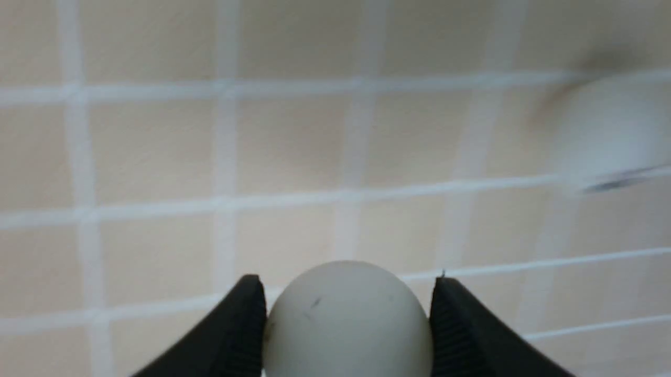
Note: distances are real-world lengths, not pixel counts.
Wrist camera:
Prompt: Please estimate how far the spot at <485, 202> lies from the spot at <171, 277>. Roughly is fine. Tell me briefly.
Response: It comes to 13 cm.

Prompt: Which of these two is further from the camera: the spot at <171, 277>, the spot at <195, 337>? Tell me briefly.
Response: My answer is the spot at <171, 277>.

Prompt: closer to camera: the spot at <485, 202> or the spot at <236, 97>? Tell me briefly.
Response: The spot at <236, 97> is the nearer one.

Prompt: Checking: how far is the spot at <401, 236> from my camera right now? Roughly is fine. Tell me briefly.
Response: I'd say 19 cm.

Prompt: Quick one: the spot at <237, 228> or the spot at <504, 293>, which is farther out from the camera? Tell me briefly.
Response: My answer is the spot at <504, 293>.

